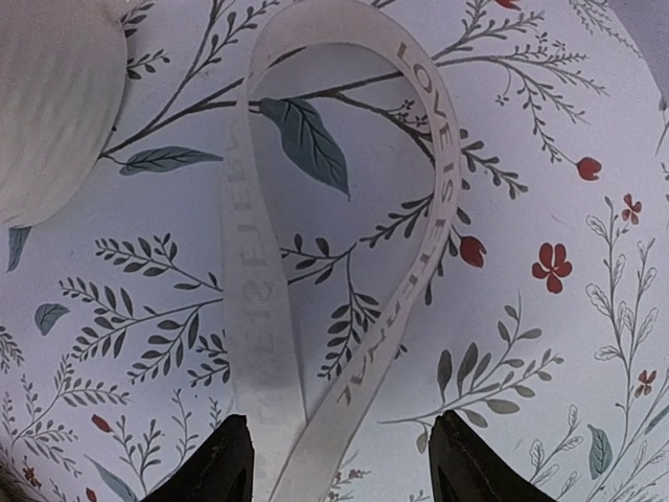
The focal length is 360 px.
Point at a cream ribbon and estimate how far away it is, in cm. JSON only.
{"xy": [300, 452], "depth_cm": 10.8}
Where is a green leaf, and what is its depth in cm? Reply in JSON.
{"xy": [307, 143], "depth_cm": 10.6}
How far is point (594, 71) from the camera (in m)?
0.103
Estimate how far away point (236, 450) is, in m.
0.085
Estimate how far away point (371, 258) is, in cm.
10.6
